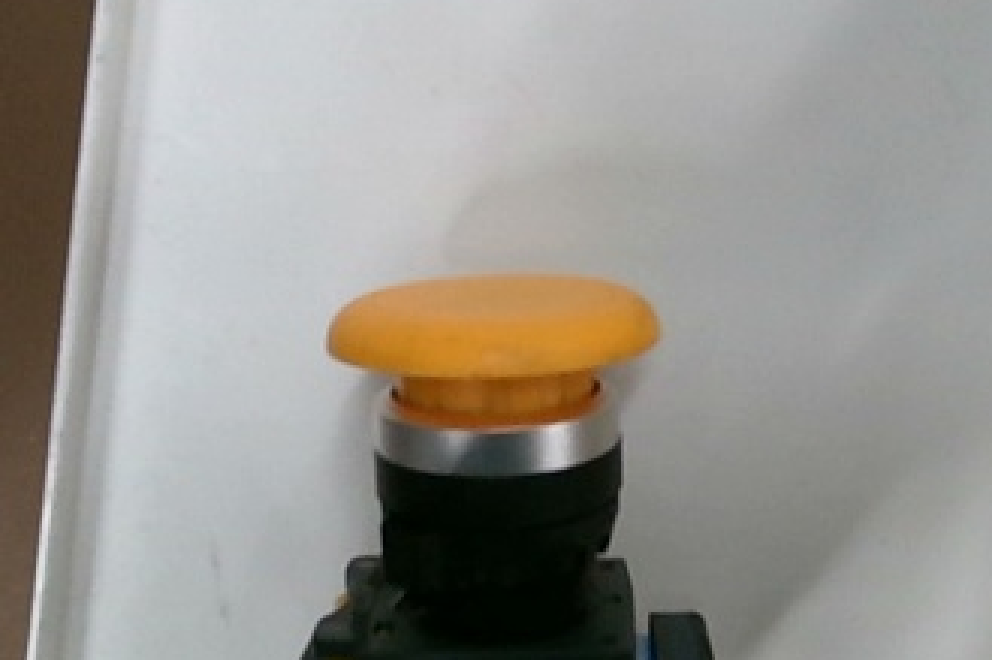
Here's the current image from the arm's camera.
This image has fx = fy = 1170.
From the camera, how far is the yellow button at (480, 348)?
131mm
What size is the yellow button at (480, 348) along its longest edge?
38mm
